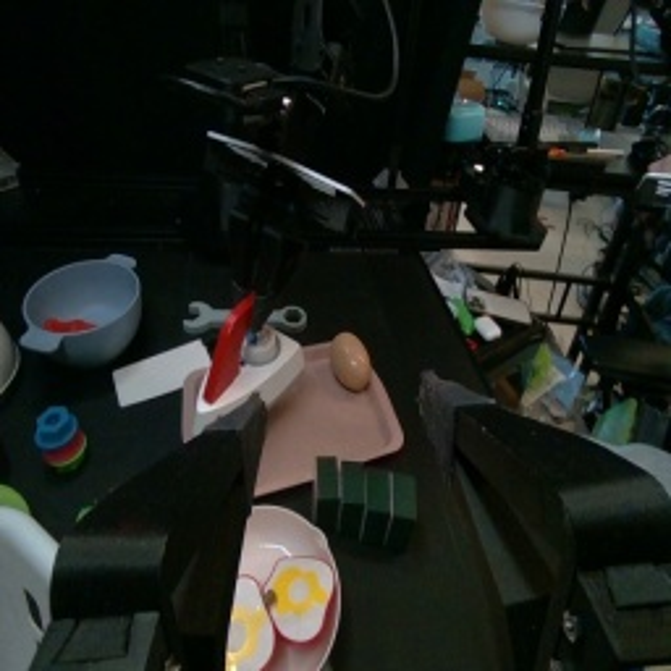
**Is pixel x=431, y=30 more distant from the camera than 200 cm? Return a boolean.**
false

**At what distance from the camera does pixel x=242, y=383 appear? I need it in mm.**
around 440 mm

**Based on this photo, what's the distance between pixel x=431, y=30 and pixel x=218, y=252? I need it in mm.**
around 578 mm

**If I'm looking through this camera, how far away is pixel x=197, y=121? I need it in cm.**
around 82.0 cm

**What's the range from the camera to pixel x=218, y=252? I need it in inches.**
around 29.1 in

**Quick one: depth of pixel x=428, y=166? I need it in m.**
around 0.970 m

